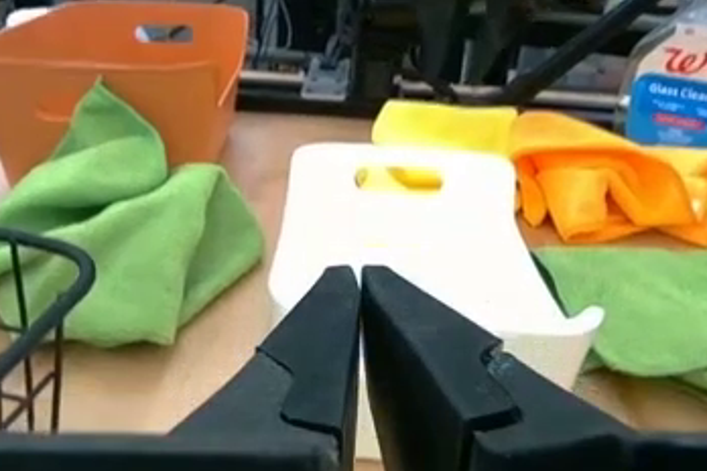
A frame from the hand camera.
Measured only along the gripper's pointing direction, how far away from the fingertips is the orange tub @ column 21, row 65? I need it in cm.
approx. 36.8 cm
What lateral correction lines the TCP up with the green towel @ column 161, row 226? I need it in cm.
left: 9.0 cm
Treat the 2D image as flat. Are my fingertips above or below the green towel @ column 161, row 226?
below
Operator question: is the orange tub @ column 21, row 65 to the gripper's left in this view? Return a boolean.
true
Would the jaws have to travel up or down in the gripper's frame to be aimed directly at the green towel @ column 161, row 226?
down
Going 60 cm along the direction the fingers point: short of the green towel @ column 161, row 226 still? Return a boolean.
false
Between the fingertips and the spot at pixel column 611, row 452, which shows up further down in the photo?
the spot at pixel column 611, row 452
